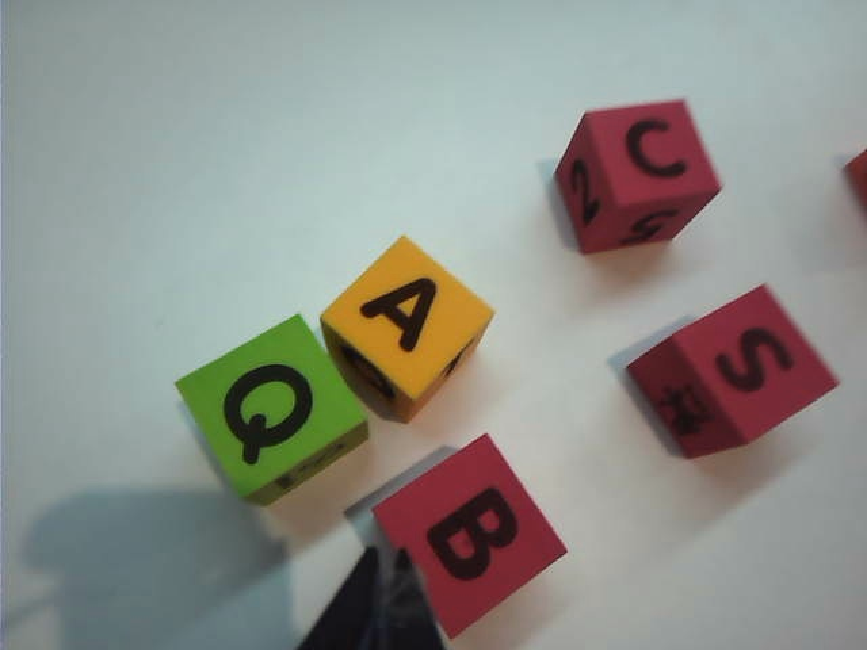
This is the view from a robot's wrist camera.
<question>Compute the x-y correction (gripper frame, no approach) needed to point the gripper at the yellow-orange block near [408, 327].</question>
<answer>Left: 0.6 centimetres / down: 3.6 centimetres.</answer>
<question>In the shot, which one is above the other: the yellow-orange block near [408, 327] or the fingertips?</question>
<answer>The yellow-orange block near [408, 327].</answer>
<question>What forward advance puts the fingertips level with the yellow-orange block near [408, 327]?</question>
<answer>About 14.4 centimetres.</answer>
